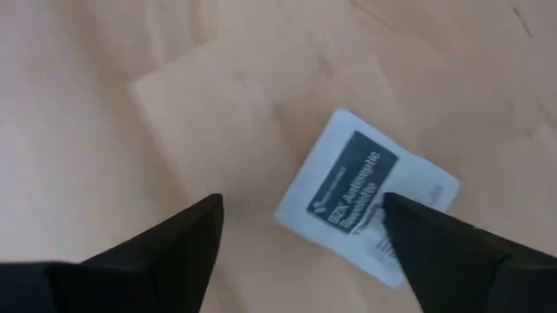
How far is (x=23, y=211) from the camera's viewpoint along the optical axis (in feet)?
0.41

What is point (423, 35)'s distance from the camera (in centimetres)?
10.8

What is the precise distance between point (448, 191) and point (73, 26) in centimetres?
16.8

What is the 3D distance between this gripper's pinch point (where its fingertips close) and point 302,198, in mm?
5

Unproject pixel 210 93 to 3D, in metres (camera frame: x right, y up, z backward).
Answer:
(-0.029, 0.027, -0.115)

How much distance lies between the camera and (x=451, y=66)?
0.11 m

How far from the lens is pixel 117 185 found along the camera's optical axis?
120 millimetres

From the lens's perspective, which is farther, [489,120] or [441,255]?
[489,120]

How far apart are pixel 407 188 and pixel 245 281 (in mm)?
76

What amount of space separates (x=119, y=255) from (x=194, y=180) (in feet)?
0.19

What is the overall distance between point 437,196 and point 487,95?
4.3 cm

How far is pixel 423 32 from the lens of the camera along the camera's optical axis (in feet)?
0.35

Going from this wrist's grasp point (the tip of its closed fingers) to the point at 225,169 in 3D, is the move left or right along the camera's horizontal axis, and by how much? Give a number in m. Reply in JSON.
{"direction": "left", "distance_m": 0.033}

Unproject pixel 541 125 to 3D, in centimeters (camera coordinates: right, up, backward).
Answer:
(9.9, 1.3, -10.6)

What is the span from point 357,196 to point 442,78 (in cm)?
5.6

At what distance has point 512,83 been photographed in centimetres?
10.6

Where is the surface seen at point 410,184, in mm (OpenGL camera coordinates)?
(51, -10, -110)

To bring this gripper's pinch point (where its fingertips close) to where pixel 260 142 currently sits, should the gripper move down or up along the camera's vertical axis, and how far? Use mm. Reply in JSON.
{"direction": "up", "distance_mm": 26}

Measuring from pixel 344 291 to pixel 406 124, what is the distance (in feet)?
0.24

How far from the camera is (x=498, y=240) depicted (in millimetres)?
68

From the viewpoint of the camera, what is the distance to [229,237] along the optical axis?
0.12 m

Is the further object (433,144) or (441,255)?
(433,144)

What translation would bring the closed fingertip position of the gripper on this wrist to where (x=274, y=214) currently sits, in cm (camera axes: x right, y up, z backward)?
(-1.3, -0.3, -0.6)

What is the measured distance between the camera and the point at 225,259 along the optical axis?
0.387 feet

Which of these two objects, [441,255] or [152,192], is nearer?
[441,255]
